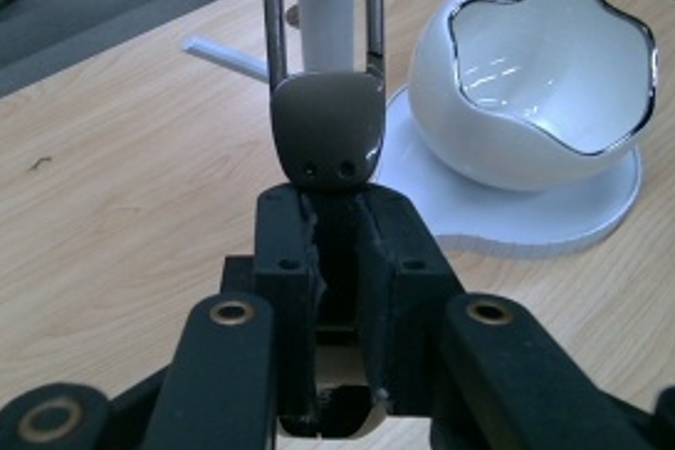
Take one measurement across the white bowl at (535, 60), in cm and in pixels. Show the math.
Actual size ≈ 12.5 cm
Edge pixels: (436, 10), (624, 155)
Size in the image = sqrt((624 - 436)^2 + (155 - 10)^2) = 237 px
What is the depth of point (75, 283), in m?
0.330
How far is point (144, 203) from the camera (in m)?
0.366
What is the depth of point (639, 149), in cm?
36.3
